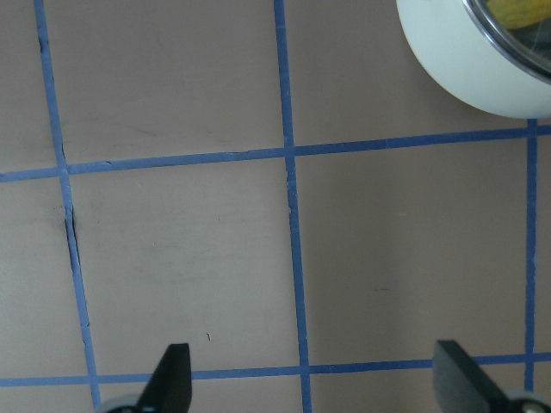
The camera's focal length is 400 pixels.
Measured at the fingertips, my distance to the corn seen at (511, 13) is 31.5 cm.
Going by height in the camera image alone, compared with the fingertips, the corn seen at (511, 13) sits higher.
